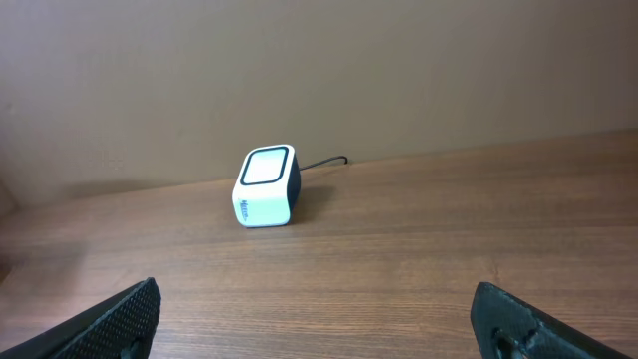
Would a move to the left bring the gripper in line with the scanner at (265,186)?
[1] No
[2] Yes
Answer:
2
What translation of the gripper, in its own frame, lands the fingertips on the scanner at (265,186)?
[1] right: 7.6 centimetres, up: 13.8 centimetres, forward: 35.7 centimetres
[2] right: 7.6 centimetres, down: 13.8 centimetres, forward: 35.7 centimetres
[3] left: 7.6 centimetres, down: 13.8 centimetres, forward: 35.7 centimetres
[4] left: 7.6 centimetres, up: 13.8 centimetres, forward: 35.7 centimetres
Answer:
3
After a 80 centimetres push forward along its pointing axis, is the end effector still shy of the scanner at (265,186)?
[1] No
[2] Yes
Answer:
1
